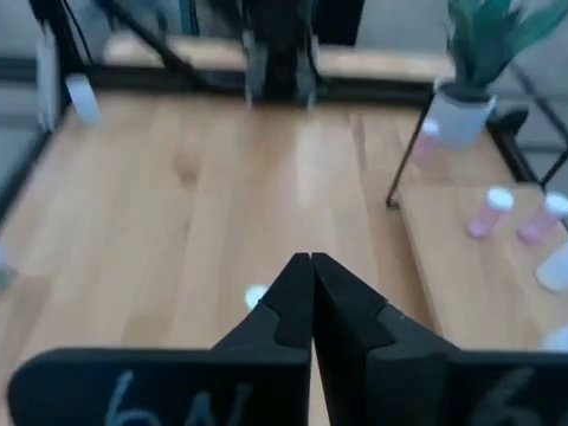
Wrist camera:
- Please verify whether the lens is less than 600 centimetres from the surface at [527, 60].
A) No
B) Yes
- B
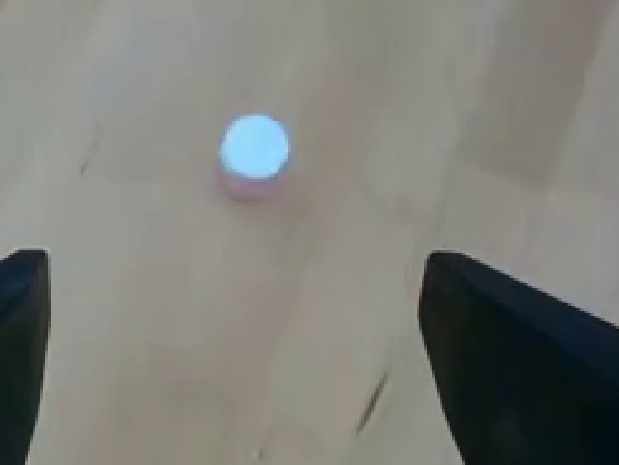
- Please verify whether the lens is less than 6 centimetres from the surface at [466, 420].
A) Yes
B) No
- B
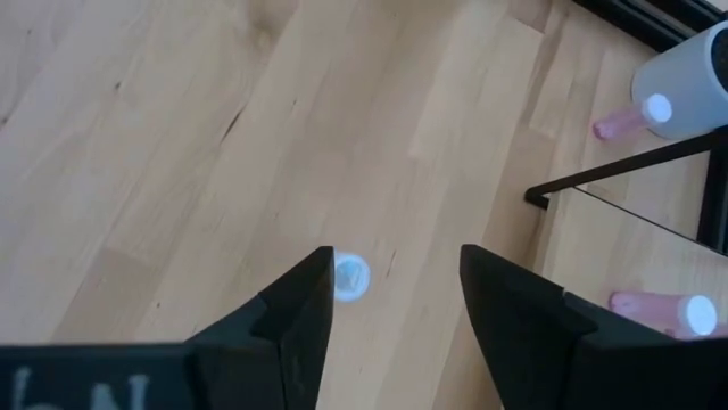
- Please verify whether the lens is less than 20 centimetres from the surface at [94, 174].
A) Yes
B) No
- B
